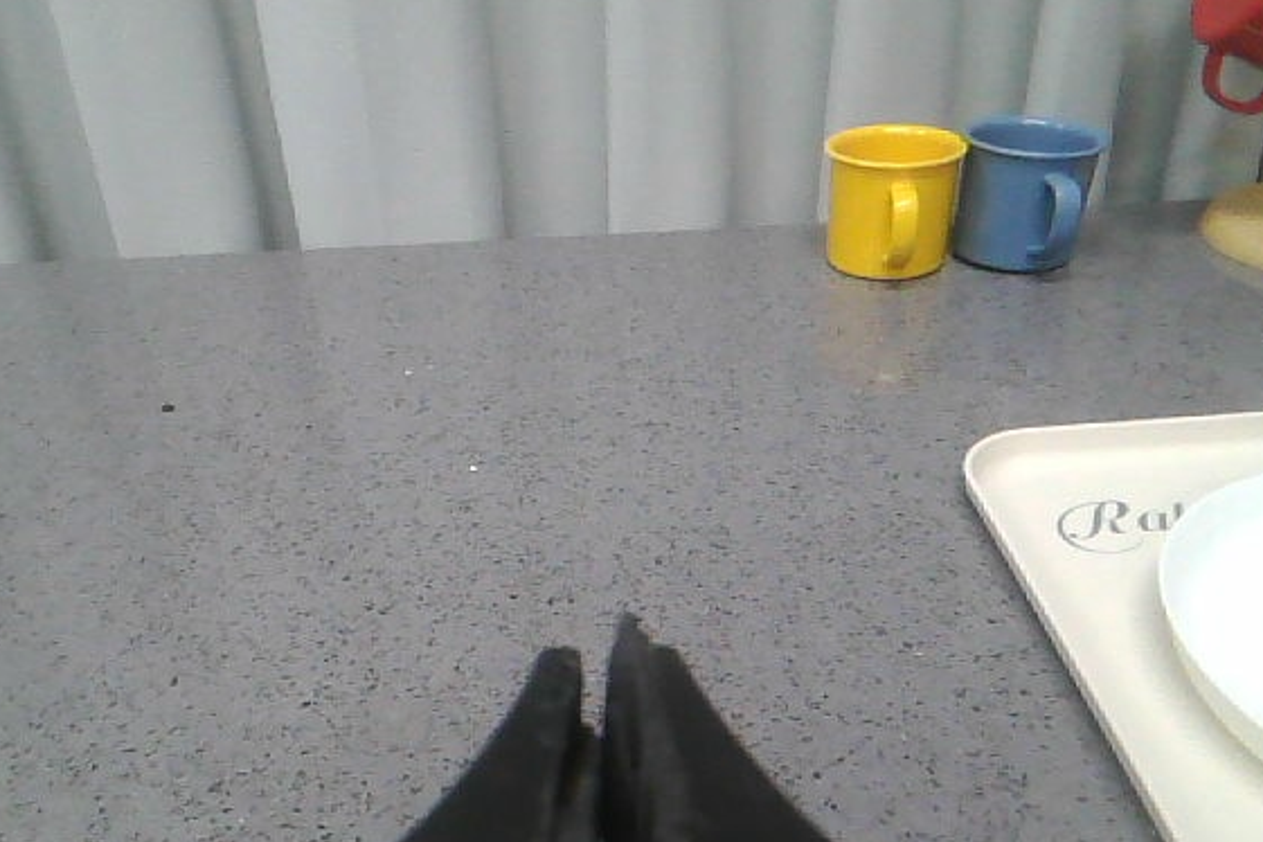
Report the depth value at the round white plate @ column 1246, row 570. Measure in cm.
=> 37.4 cm
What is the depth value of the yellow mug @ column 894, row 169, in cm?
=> 58.3 cm
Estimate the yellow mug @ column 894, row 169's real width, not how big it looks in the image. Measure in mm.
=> 68 mm
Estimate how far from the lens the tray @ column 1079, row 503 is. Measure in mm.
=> 423 mm
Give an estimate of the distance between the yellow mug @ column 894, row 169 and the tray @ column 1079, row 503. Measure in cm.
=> 23.6 cm
